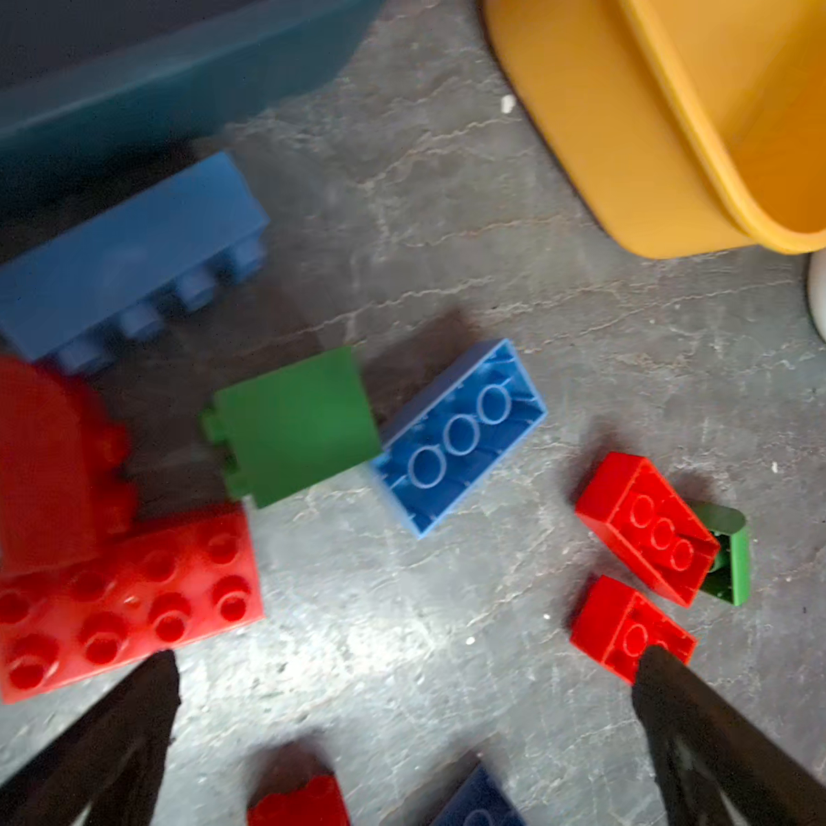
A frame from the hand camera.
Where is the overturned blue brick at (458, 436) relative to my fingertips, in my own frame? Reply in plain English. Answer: Approximately 2.0 cm to the right, 0.7 cm up and 8.0 cm forward.
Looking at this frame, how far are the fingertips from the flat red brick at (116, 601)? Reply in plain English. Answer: My estimate: 8.4 cm.
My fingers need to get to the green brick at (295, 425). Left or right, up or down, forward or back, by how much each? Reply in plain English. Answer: It's 2.9 cm to the left, 2.6 cm up and 5.2 cm forward.
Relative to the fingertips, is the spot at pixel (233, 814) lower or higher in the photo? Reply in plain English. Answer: The spot at pixel (233, 814) is lower in the photo.
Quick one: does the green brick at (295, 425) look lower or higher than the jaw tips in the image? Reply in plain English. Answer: The green brick at (295, 425) is higher in the image.
